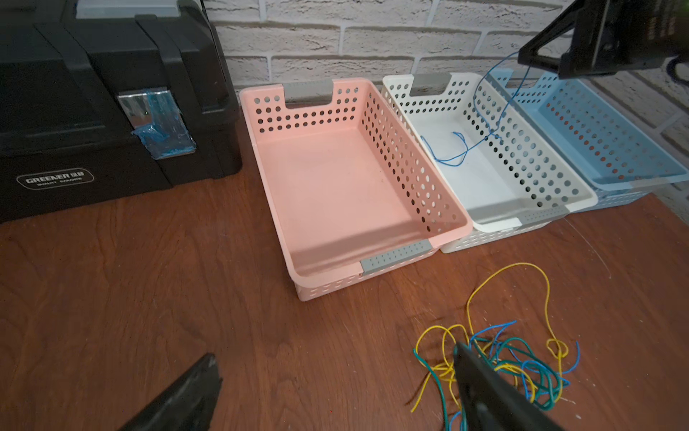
Between pixel column 577, row 98 and pixel column 190, row 355, the one more in the foreground is pixel column 190, row 355.
Going straight from pixel column 577, row 98 to pixel column 61, row 143 covers 82 centimetres.
From the lens, pixel column 53, row 351 is about 24 centimetres away.
The 3D distance between pixel column 214, row 56 and pixel column 394, row 224 comes to 29 centimetres.
